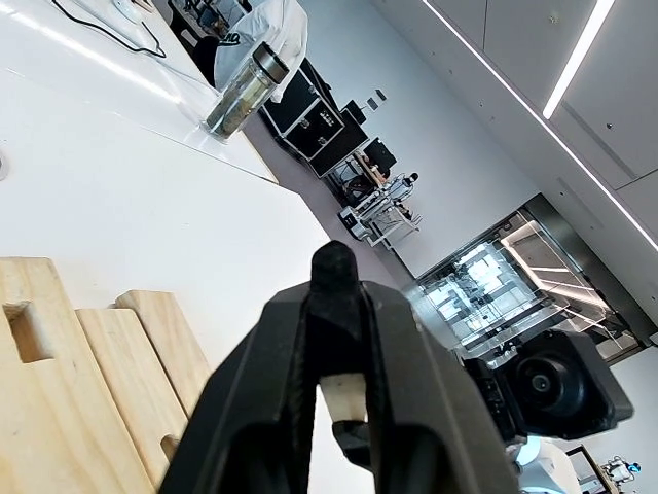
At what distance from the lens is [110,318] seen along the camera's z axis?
202 mm

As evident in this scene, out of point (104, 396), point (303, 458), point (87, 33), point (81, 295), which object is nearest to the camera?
point (303, 458)

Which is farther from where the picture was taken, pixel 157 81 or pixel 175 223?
pixel 157 81

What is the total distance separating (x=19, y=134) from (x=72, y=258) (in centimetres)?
13.2

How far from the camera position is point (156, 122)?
1.536 feet

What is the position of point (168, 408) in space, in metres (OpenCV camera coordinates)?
(-0.106, 0.088, 0.198)

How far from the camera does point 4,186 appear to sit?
0.223 meters

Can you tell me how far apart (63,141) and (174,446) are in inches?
11.83

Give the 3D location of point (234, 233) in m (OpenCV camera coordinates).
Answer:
(-0.144, -0.052, 0.444)

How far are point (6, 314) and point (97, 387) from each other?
0.195 ft

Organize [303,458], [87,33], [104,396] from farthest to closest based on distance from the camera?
1. [87,33]
2. [104,396]
3. [303,458]

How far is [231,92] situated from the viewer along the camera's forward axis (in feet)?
1.959

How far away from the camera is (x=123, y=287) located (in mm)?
252

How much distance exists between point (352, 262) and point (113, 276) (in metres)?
0.246

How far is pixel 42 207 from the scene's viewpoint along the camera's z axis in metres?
0.238

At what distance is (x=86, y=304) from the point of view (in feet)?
0.720

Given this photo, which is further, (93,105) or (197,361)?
(93,105)

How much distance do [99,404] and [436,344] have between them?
7.40 inches

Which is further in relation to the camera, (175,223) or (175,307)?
(175,223)

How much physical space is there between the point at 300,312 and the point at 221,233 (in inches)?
14.71

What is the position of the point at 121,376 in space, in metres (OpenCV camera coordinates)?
(-0.128, 0.063, 0.186)

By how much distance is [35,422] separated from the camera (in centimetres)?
14.1

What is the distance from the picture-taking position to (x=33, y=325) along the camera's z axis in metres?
0.166
